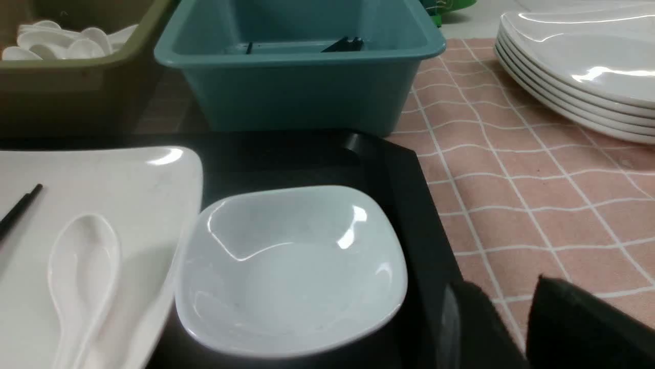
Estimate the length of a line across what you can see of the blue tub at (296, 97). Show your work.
True size ~ 18.7 cm
Edge pixels: (173, 68), (417, 68)
Apparent size = 417 - 173 = 244 px
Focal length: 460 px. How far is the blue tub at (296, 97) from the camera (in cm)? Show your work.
Distance = focal length * true size / apparent size = 460 * 18.7 / 244 = 35.3 cm
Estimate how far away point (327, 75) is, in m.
0.363
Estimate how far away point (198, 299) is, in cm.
26.4
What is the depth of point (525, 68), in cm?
47.6
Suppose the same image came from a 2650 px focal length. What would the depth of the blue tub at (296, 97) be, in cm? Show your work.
Distance = focal length * true size / apparent size = 2650 * 18.7 / 244 = 203.1 cm
